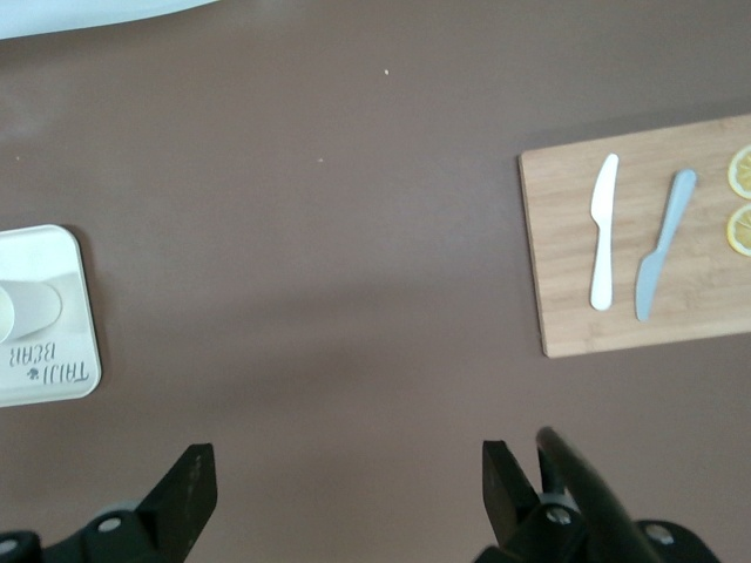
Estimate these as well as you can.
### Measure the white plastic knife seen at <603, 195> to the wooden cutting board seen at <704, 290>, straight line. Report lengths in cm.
15.8 cm

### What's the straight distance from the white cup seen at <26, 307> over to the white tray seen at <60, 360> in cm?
9.4 cm

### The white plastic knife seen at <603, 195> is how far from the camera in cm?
50.1 cm

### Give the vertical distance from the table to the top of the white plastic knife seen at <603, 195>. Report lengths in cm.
1.6 cm

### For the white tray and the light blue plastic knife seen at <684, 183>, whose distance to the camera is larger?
the white tray

